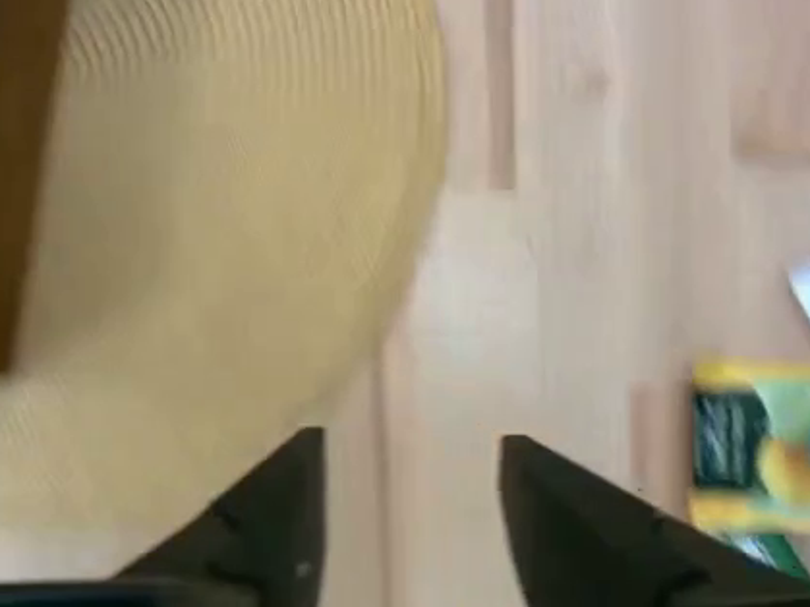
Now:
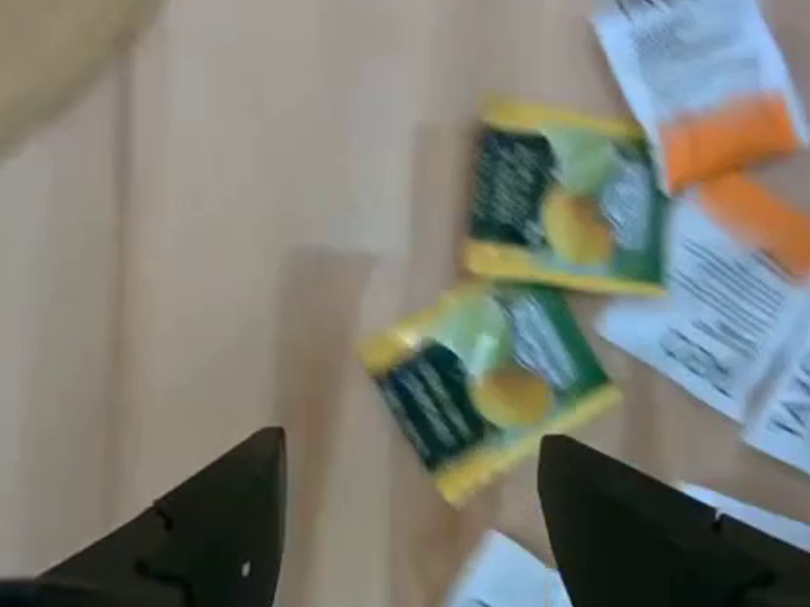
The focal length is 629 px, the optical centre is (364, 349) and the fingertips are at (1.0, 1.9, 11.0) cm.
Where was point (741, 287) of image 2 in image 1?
out of view
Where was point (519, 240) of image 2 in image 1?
[737, 487]
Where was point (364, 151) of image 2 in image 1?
[587, 416]
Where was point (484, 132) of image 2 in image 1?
[695, 389]
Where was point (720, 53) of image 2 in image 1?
out of view
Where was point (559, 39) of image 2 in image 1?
[756, 298]
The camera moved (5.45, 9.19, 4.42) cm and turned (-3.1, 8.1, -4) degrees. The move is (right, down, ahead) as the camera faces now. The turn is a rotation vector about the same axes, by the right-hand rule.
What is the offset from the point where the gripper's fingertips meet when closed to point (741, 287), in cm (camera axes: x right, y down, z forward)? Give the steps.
Same point in image 1: out of view, so can't triangulate
Depth ≈ 23.9 cm
Right of the camera ≈ 14.5 cm
Down from the camera ≈ -2.4 cm
From the fingertips = (right, down, depth) - fingertips = (14.5, -2.4, 23.9) - (1.0, 1.9, 11.0) = (13.5, -4.3, 12.9) cm
Between the fingers? no
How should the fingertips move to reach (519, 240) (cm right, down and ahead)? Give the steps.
Same point in image 1: (737, 487)
Lens distortion: small
Corrected for the turn = (737, 487) rotated by (3.1, -8.1, 4) degrees = (614, 464)
Parallax in y = 464 - 240 = 224 px
Pixels from centre = 464 - 349 = 115 px
Depth = (focal length * move down - pixels from centre * move ahead) / parallax = (629 * 9.19 - 115 * 4.42) / 224 = (5780.51 - 508.3) / 224 = 5272.21 / 224 = 23.5 cm
Right of the camera = (x - centre x) * depth / focal length = (519 - 364) * 23.5 / 629 = 5.8 cm
Down from the camera = (y - centre y) * depth / focal length = (240 - 349) * 23.5 / 629 = -4.1 cm
From the fingertips = (right, down, depth) - fingertips = (5.8, -4.1, 23.5) - (1.0, 1.9, 11.0) = (4.8, -6.0, 12.5) cm
Between the fingers? no
